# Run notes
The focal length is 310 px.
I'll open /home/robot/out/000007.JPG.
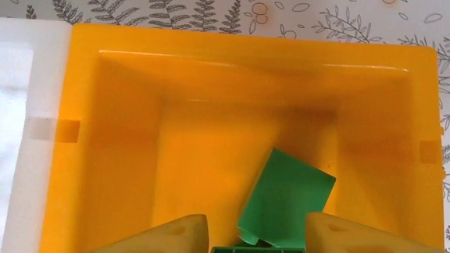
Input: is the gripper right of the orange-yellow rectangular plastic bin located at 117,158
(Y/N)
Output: Y
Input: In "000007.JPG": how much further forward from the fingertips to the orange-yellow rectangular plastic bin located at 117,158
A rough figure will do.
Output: The orange-yellow rectangular plastic bin located at 117,158 lies ahead of the gripper tips, along the gripper axis, by 3cm.
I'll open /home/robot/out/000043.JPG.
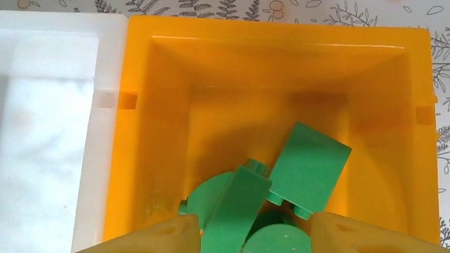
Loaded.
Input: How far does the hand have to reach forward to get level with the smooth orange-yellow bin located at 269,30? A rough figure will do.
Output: The smooth orange-yellow bin located at 269,30 lies ahead of the gripper tips, along the gripper axis, by 5cm.
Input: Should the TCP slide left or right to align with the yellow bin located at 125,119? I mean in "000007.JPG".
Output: Measured against the claw, the yellow bin located at 125,119 lies left.
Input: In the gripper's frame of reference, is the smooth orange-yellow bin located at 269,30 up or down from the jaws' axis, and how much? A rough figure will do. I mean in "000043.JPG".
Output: In the wrist camera image, the vertical offset of the smooth orange-yellow bin located at 269,30 from the gripper's pointing line is 5cm up.
